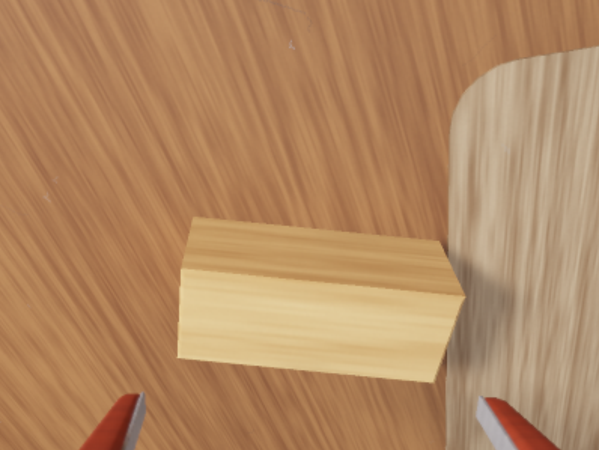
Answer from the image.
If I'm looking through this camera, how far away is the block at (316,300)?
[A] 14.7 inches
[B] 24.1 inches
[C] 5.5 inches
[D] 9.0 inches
C

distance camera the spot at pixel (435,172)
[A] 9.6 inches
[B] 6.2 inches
B

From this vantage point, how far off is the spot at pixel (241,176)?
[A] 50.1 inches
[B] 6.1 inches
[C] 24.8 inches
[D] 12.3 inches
B

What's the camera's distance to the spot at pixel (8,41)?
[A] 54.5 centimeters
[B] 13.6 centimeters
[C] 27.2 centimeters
B

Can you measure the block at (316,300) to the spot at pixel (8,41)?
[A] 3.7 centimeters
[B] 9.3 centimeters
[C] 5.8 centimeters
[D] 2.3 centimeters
B

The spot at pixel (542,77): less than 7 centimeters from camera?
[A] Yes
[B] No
B

